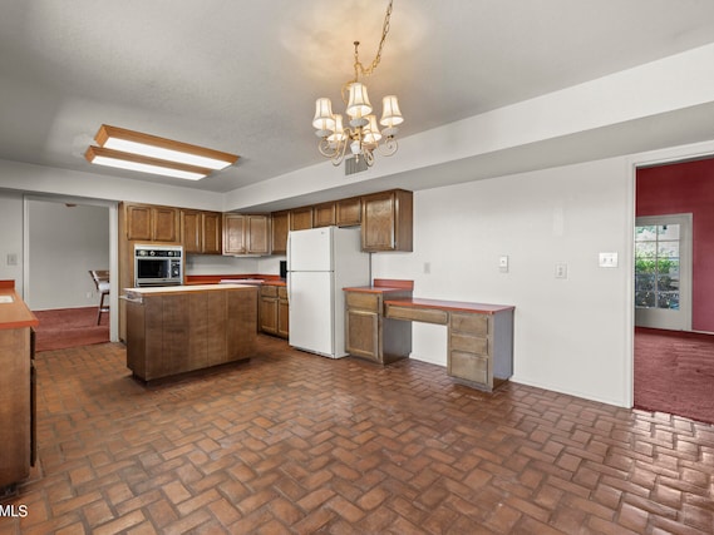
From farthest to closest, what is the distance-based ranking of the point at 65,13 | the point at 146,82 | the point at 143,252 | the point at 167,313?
the point at 143,252 → the point at 167,313 → the point at 146,82 → the point at 65,13

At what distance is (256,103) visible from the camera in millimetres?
2695

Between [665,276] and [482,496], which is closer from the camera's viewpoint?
[482,496]

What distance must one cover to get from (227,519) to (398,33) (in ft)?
8.26

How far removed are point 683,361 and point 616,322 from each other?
86.0 inches

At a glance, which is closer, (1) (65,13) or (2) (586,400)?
(1) (65,13)

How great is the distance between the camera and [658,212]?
6.21 metres

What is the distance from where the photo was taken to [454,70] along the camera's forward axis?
2.28 m

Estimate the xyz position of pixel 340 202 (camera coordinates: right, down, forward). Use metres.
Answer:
(-0.23, -0.87, 4.81)

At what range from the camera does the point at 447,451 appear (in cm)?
225

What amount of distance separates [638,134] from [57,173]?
5.85m

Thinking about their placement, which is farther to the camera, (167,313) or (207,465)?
(167,313)

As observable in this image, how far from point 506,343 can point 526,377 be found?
0.39m

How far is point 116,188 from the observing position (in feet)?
15.6

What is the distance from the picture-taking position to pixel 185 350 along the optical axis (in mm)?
3517

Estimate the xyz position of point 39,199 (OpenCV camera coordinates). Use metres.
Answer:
(-4.14, -0.88, 4.52)

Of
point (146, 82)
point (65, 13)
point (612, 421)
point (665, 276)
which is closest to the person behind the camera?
point (65, 13)

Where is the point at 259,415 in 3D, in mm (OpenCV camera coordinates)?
(-750, 1126, 2716)

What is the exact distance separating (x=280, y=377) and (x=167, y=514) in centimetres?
197

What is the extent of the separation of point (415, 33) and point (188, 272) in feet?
17.3

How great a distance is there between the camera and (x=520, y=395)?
10.7 feet

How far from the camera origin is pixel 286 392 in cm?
319

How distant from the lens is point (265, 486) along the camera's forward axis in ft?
6.10
